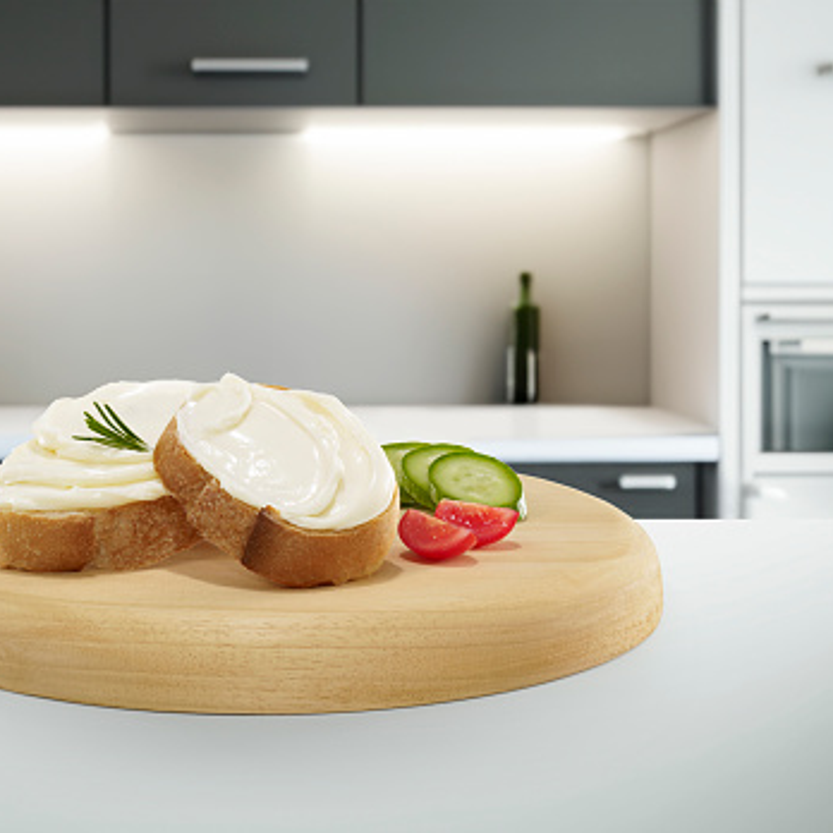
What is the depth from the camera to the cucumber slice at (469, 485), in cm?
99.3
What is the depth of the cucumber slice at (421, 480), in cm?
104.5
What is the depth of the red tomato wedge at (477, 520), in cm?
88.5
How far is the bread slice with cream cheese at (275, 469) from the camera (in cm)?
81.1
